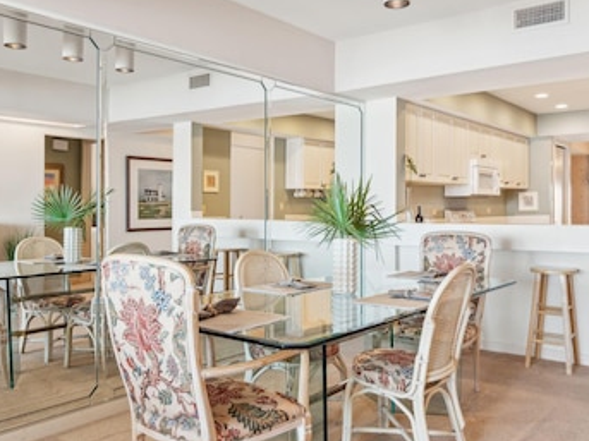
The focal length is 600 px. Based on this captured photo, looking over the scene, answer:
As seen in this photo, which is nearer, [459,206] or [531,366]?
[531,366]

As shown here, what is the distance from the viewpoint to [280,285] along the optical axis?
126 inches

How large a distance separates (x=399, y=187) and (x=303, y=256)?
1.02m

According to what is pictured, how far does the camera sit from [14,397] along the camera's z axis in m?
3.05

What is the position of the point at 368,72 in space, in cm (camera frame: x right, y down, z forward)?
(60, -119, 477)

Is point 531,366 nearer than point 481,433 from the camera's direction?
No

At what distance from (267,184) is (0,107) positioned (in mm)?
2136

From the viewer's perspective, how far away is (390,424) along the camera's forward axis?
300 centimetres

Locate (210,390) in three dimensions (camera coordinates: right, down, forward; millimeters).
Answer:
(-307, 626, 2237)

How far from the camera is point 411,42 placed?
4.51 m

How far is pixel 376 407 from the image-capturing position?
10.7ft

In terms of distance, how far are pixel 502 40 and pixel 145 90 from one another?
239cm

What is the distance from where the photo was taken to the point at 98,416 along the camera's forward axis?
3269mm

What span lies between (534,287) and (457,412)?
6.07ft

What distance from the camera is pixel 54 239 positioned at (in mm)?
3231

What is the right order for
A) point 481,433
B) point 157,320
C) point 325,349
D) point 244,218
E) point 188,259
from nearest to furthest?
point 157,320 → point 325,349 → point 481,433 → point 188,259 → point 244,218

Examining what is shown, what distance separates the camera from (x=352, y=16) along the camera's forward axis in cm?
434

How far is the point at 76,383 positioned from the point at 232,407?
5.20ft

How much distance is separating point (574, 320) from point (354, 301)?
2131 mm

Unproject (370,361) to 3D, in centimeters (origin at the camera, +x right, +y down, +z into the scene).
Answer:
(33, 61, 262)

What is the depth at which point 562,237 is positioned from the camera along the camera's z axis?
4.20 m

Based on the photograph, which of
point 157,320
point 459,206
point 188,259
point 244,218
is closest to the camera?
point 157,320

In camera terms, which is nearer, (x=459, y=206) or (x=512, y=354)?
(x=512, y=354)
